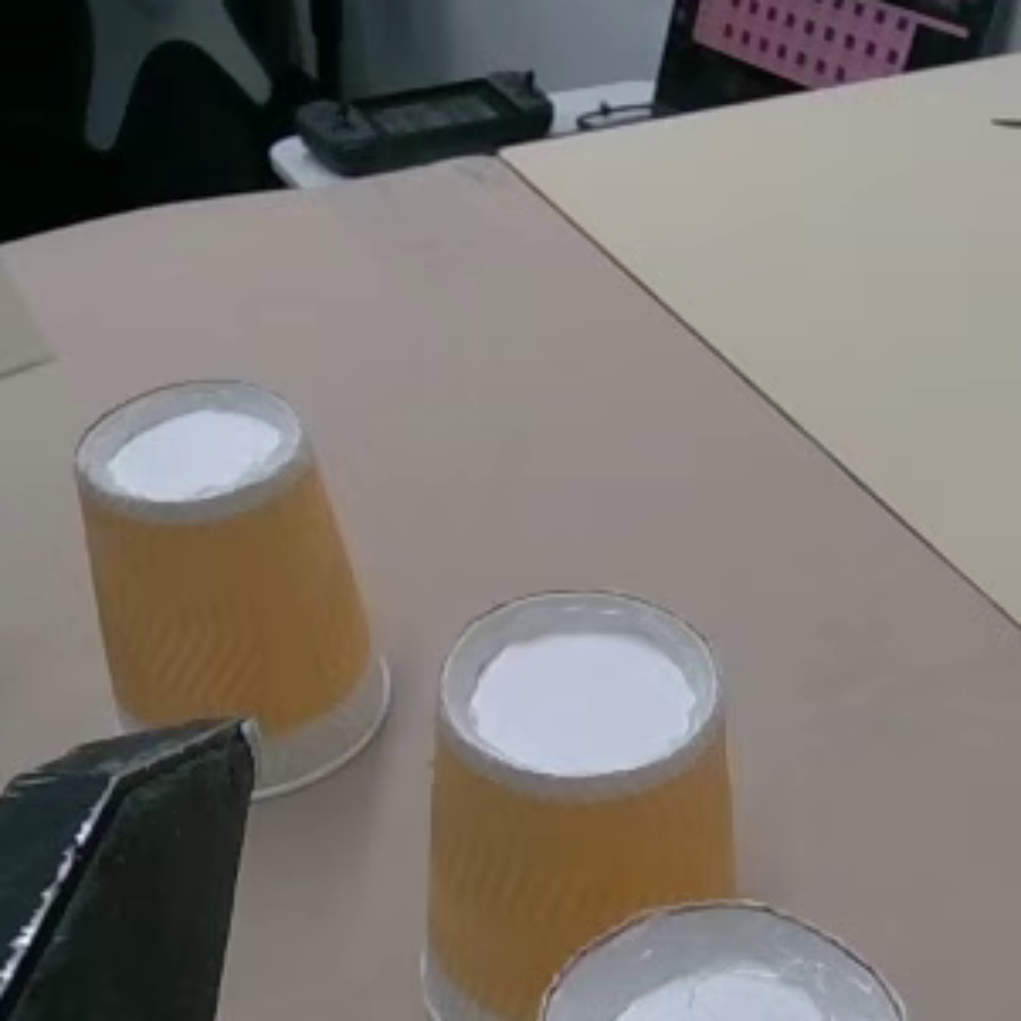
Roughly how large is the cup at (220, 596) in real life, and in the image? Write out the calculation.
Physical span ≈ 10.0 cm
Edges: (151, 396), (286, 787)
Span in the image = √((286 - 151)² + (787 - 396)²) = 414 px
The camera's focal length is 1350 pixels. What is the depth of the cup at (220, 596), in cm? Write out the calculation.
Distance = focal length · physical span / span in the image = 1350 · 10.0 / 414 = 32.6 cm
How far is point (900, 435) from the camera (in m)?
0.47
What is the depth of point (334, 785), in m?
0.34
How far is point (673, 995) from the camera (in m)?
0.19
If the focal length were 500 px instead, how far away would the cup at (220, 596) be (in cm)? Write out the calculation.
Distance = focal length · physical span / span in the image = 500 · 10.0 / 414 = 12.1 cm
